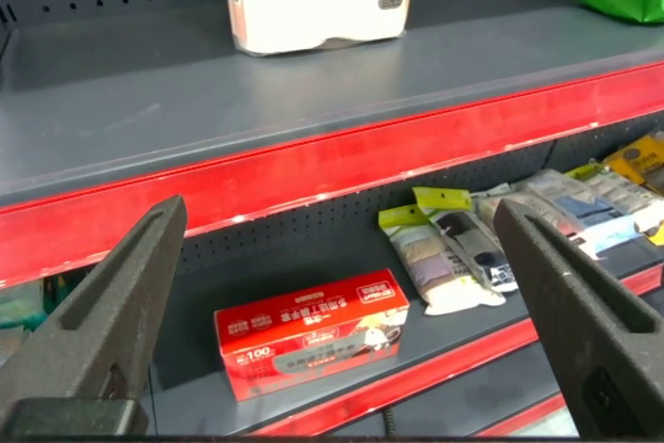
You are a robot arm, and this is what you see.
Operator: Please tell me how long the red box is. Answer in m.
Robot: 0.243
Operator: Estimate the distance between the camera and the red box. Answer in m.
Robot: 0.496
